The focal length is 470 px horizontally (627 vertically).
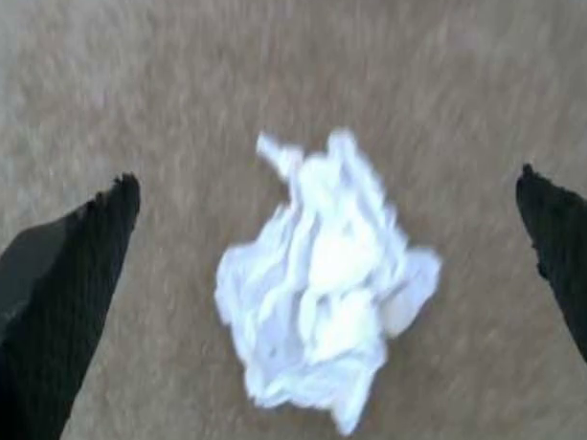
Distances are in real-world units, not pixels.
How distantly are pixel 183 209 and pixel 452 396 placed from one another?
0.523ft

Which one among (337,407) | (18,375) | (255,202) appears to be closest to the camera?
(18,375)

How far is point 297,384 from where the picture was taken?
0.218 meters

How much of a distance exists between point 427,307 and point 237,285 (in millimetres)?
99

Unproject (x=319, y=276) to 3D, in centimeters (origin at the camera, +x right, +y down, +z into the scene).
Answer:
(1.3, 2.1, 22.9)

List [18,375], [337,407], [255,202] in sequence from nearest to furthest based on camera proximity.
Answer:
1. [18,375]
2. [337,407]
3. [255,202]

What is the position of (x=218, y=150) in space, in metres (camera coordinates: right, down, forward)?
(-0.044, -0.031, 0.272)

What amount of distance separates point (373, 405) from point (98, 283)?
6.48 inches

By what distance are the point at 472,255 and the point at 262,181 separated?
119 millimetres

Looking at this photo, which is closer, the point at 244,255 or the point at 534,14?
the point at 244,255

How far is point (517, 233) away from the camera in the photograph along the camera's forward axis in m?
0.255

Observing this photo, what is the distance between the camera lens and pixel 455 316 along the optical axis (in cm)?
24.3

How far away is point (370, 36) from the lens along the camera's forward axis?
29.3 centimetres

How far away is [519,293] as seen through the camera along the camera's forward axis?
0.246 m

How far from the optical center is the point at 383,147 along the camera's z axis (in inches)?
10.67

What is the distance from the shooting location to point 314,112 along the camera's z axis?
0.911 ft

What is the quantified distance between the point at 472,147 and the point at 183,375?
0.613ft

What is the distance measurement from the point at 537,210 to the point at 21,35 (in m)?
0.310

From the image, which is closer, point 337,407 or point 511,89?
point 337,407

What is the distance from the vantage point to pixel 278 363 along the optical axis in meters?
0.221

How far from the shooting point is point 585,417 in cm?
22.8

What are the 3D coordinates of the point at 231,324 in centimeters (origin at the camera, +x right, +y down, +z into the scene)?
(-3.2, 4.0, 24.2)

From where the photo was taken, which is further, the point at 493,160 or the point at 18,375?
the point at 493,160
